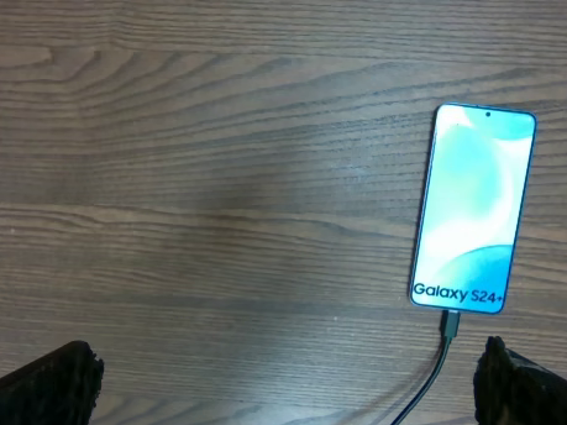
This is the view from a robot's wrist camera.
For the phone at pixel x=482, y=137, what's the left/right correction for the gripper?
1: left by 144 millimetres
2: right by 144 millimetres
-> 2: right by 144 millimetres
Would the gripper still be short of the phone at pixel x=482, y=137 after advancing 320 millimetres in the direction it points?
1: No
2: Yes
-> 1: No
